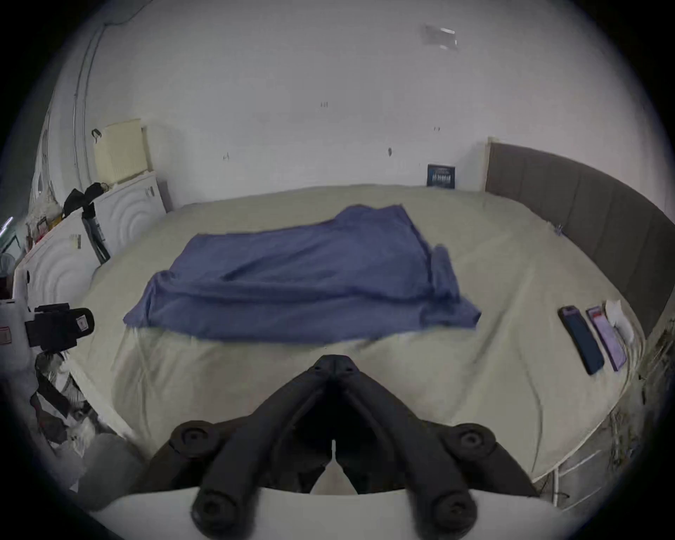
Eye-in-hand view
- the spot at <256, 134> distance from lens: 35.9 in
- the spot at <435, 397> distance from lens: 6.6 in
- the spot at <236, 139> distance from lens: 36.6 in
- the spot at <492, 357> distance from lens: 7.4 in
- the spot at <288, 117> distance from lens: 33.9 in
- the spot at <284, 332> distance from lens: 9.8 in
